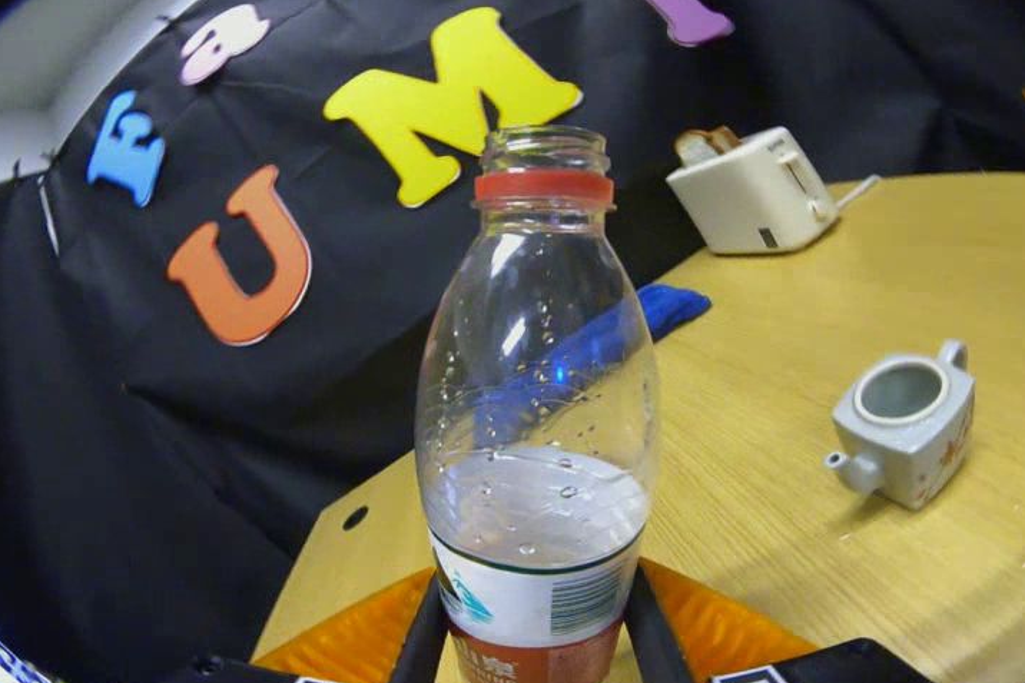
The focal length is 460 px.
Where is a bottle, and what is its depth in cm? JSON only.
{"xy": [537, 362], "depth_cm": 8.6}
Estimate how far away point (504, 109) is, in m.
0.584
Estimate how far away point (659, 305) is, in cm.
51.3
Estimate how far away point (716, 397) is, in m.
0.337
